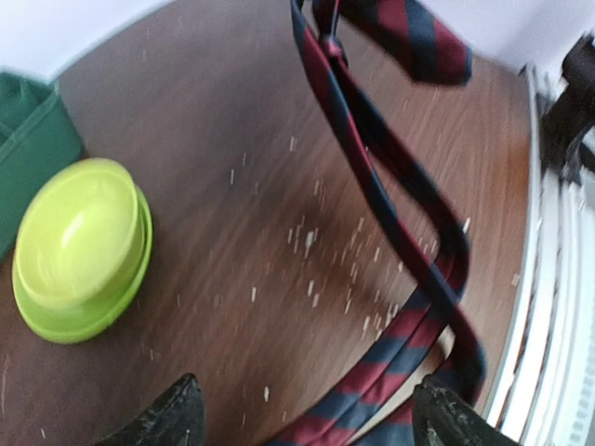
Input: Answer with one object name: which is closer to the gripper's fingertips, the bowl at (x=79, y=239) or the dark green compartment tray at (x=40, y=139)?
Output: the bowl
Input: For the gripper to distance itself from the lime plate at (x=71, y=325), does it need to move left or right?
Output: right
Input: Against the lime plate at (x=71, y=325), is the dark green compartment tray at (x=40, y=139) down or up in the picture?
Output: up
